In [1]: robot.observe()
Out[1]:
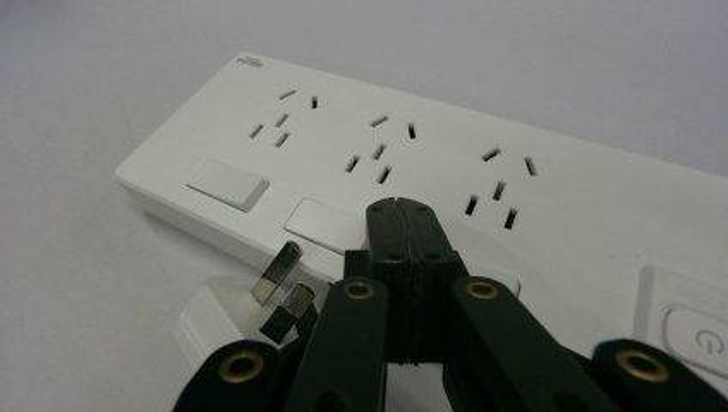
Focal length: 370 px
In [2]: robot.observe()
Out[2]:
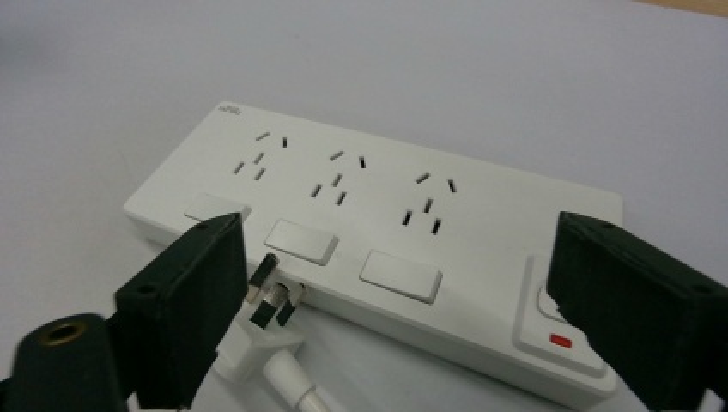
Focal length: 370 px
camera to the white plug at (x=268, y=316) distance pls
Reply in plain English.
Measured from the camera, the white plug at (x=268, y=316) is 13.2 cm away.
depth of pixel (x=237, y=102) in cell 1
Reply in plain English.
From the lens, pixel (x=237, y=102) in cell 1 is about 16.3 cm away.
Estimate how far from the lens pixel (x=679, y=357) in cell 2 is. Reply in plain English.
The distance between the lens and pixel (x=679, y=357) in cell 2 is 6.2 cm.
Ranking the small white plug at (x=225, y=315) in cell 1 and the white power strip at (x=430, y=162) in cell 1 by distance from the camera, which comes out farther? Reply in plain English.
Of the small white plug at (x=225, y=315) in cell 1 and the white power strip at (x=430, y=162) in cell 1, the one sitting further away is the white power strip.
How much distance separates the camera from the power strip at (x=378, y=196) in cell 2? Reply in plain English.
The power strip at (x=378, y=196) in cell 2 is at a depth of 16.9 cm.
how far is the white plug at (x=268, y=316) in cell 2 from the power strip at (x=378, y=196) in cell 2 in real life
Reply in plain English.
The distance of the power strip at (x=378, y=196) in cell 2 from the white plug at (x=268, y=316) in cell 2 is about 7.0 cm.
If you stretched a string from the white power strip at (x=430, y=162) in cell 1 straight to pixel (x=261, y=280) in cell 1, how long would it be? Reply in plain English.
Measured in 3D, the distance from the white power strip at (x=430, y=162) in cell 1 to pixel (x=261, y=280) in cell 1 is 7.0 cm.
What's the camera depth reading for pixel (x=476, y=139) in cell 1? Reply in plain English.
Relative to the camera, pixel (x=476, y=139) in cell 1 sits at a depth of 13.8 cm.
